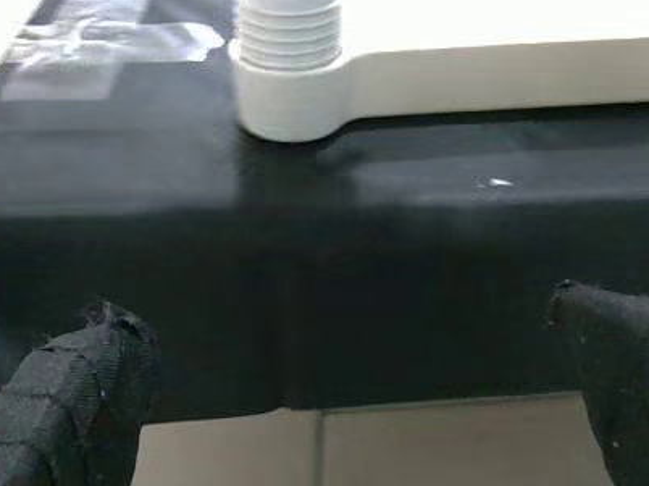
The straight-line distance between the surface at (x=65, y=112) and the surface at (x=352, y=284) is 16.9 cm.
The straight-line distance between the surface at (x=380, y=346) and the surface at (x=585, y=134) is 13.3 cm.
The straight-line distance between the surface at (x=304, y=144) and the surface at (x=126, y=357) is 21.5 cm.
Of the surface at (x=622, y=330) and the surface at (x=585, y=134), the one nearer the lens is the surface at (x=622, y=330).
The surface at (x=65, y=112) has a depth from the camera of 32.1 cm.
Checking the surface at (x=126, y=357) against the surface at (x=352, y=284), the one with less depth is the surface at (x=126, y=357).
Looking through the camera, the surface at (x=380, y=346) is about 28.3 cm away.
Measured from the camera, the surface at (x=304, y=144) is 29.5 cm away.
